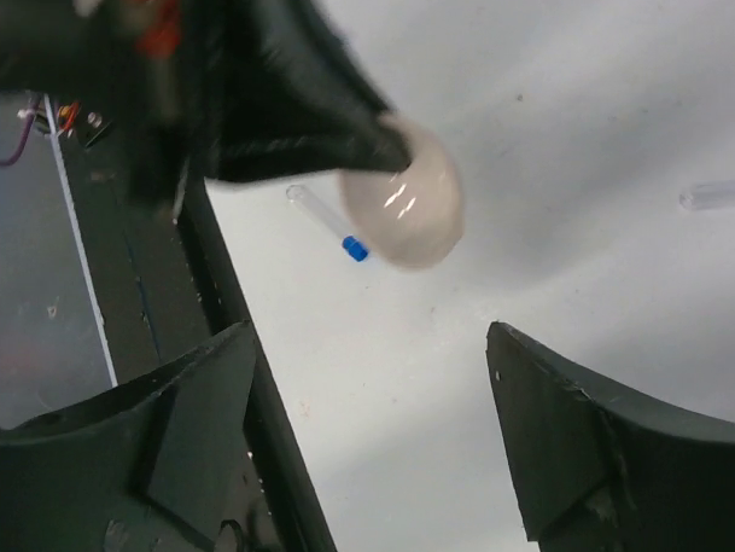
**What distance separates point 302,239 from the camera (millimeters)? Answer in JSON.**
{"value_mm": 360}

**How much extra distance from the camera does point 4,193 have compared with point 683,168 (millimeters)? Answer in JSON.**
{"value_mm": 308}

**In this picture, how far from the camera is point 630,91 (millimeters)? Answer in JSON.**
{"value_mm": 267}

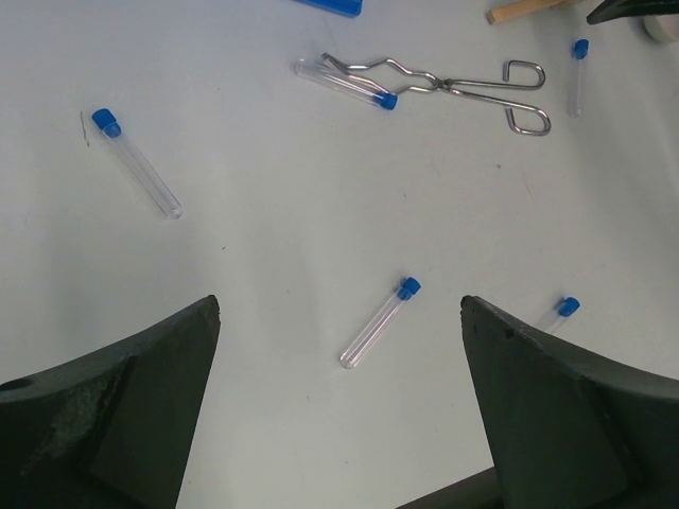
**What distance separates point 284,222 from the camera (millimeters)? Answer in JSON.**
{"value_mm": 313}

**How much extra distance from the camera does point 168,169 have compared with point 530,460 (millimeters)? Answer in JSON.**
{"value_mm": 199}

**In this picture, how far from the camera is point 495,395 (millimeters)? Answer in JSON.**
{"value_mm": 115}

